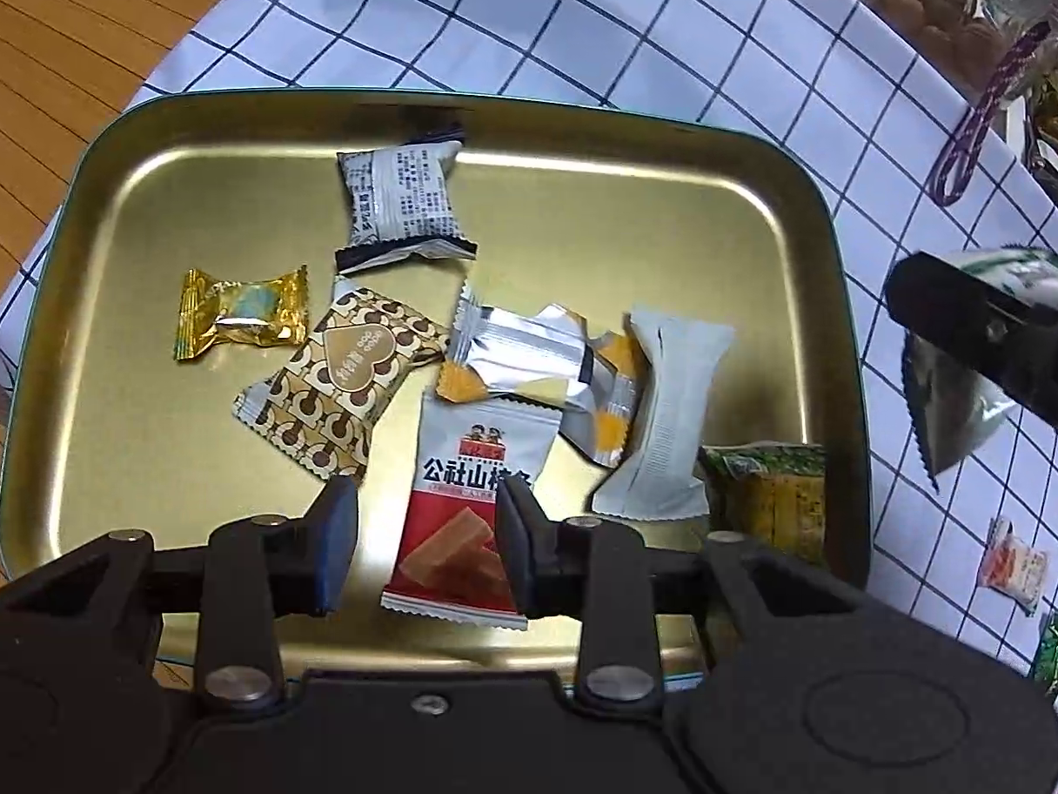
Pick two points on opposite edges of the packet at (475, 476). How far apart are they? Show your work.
Real size ≈ 7.7 cm
Endpoints: (452, 619), (488, 398)
Size in pixels = √((488 - 452)² + (619 - 398)²) = 224 px
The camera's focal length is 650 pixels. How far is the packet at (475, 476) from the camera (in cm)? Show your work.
Depth = focal length · real size / size in pixels = 650 · 7.7 / 224 = 22.3 cm
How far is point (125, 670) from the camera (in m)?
0.057
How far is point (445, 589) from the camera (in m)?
0.202
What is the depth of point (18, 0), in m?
0.680
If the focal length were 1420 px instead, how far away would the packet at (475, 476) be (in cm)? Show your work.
Depth = focal length · real size / size in pixels = 1420 · 7.7 / 224 = 48.8 cm
